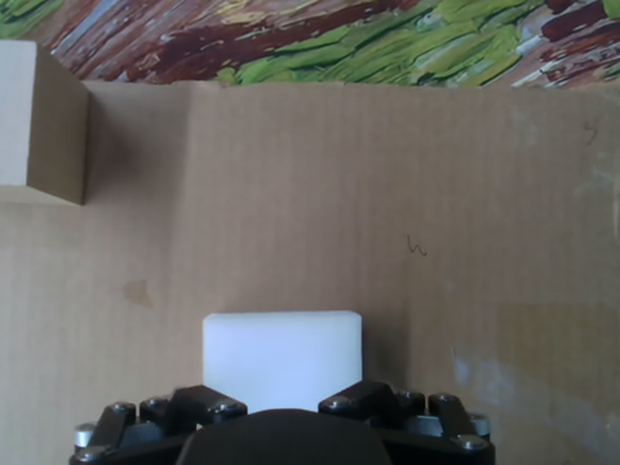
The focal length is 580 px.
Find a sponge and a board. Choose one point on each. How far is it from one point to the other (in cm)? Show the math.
Sponge: pixel (282, 355), depth ≈ 24.7 cm
Board: pixel (394, 194), depth ≈ 28.7 cm
Offset across the image ≈ 8.9 cm
Depth offset = 28.7 - 24.7 = 4.0 cm
Distance = √(offset across the image² + depth offset²) = √(8.9² + 4.0²) = 9.8 cm
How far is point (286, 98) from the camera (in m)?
0.291
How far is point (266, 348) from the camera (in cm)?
24.8
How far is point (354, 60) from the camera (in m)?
0.294
